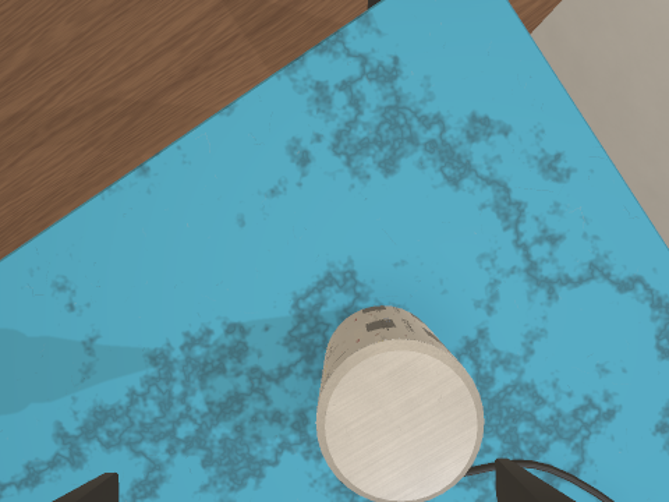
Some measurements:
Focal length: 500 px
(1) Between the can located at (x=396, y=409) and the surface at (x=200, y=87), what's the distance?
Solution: approx. 1195mm
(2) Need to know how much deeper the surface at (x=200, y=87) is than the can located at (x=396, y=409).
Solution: approx. 1037mm
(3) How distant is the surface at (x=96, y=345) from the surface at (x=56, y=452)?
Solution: approx. 76mm
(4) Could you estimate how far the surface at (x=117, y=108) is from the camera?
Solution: approx. 1259mm
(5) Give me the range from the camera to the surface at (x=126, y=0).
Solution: approx. 1250mm
